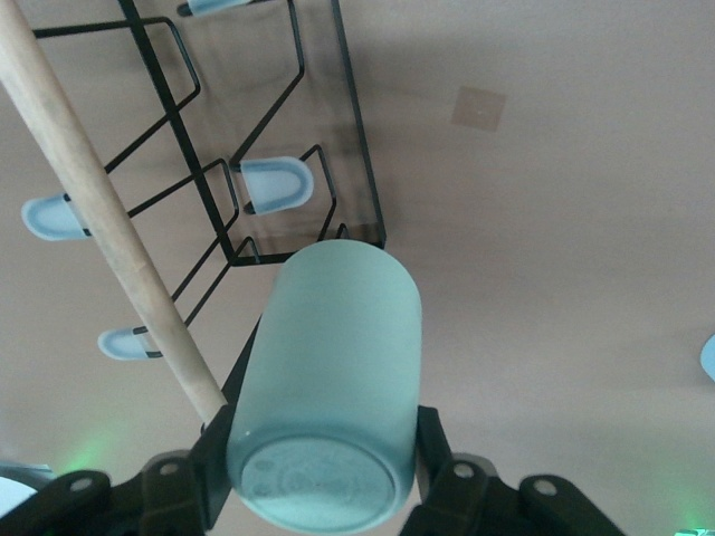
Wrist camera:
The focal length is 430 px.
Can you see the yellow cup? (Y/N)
N.
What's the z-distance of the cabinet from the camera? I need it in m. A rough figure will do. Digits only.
Not found.
If I'm looking through this camera, how far away is the spot at pixel x=656, y=257? I need it in m. A rough figure will do. Digits only.
0.31
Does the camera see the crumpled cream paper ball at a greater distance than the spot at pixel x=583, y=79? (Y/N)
Not in frame.
Give the pixel coordinates of the cup.
x=336, y=347
Can you tell how far the pegs at x=276, y=184 is from the camera? I need it in m. A rough figure will do. Digits only.
0.16
